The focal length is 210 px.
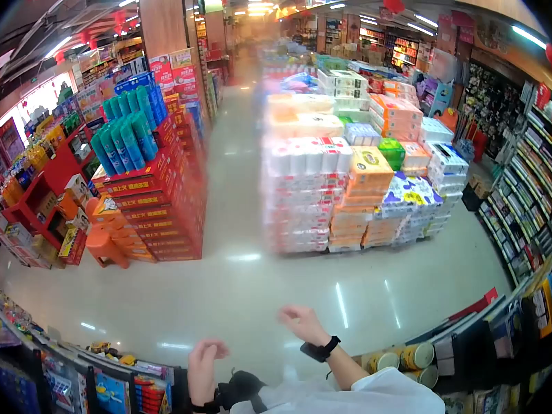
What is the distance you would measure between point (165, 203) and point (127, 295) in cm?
110.6

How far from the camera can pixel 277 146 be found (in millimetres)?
1064

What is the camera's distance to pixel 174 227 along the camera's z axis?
4.430ft

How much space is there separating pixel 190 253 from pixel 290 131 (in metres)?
1.246

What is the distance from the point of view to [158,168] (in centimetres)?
107.1

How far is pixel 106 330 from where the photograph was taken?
1.093 m

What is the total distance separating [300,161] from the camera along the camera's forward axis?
106.2 centimetres

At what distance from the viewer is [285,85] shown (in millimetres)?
1960

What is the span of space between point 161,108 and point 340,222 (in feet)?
4.586

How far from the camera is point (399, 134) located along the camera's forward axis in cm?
140.1

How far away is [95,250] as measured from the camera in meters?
1.419

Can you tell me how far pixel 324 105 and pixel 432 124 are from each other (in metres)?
1.024

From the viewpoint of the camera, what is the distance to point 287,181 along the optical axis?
1.124 meters

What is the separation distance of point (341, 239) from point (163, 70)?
2504mm

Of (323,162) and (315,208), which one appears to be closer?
(323,162)

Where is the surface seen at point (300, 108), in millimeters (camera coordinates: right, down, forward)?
(149, -607, 1198)

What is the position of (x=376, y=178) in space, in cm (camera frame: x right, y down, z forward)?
(57.1, -16.4, 110.3)

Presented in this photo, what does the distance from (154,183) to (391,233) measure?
5.636 ft

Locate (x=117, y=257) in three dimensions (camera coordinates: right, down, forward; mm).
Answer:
(-1480, 473, 1533)
